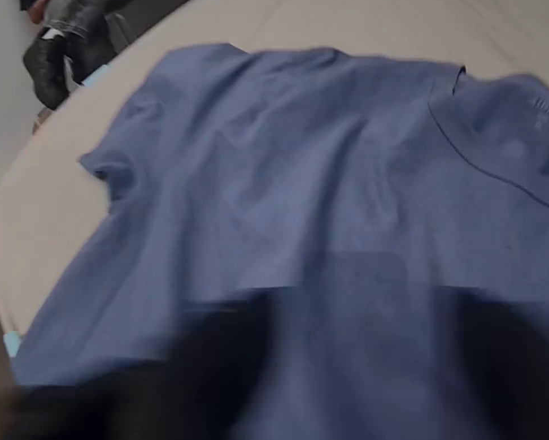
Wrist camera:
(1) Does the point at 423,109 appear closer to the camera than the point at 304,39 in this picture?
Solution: yep
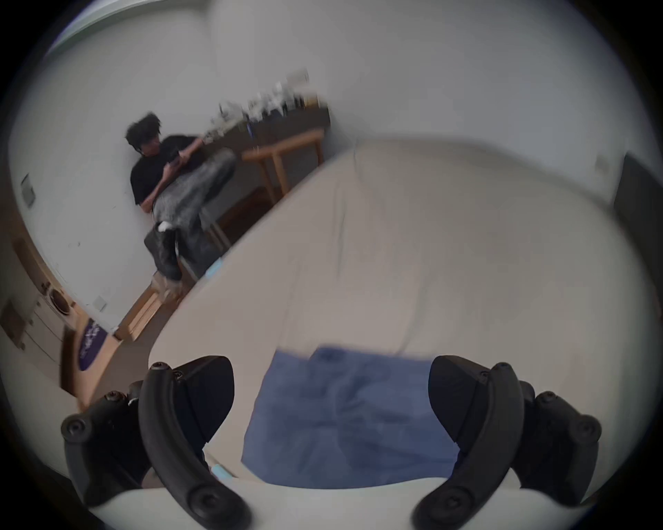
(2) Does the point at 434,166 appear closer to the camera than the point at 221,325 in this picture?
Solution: nope
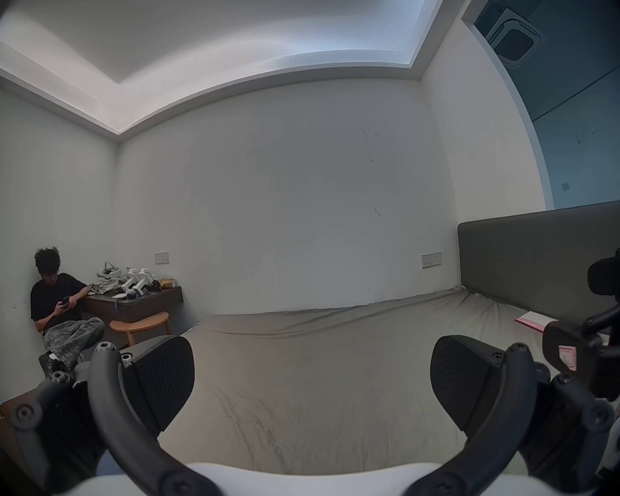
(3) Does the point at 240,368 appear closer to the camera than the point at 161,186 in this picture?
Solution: yep
